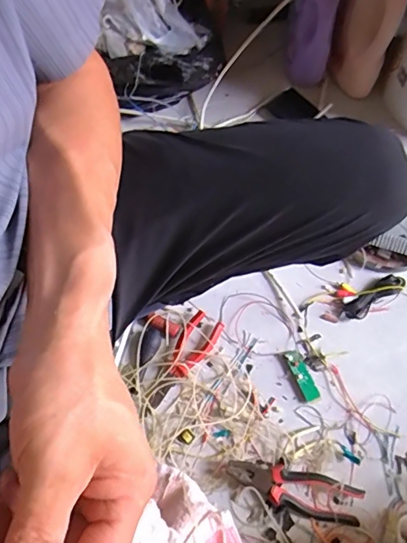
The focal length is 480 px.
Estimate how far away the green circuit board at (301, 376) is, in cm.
76.8
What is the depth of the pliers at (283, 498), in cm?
68.2
